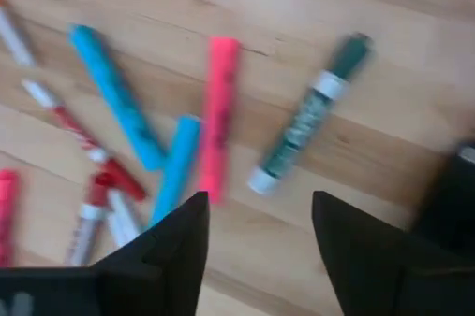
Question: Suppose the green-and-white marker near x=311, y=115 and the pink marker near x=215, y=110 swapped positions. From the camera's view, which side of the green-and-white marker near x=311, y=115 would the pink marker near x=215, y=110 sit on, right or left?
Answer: right

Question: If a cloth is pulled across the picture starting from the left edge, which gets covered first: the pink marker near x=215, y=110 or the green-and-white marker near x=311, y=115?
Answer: the pink marker

